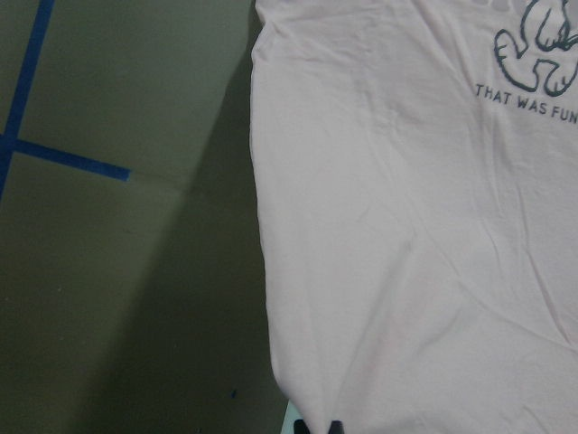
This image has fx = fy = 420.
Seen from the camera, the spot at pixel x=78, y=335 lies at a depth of 33.6 cm.
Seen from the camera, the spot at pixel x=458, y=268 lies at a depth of 33.1 cm.
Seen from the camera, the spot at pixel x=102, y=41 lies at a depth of 32.4 cm.
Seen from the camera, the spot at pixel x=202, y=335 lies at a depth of 34.9 cm.
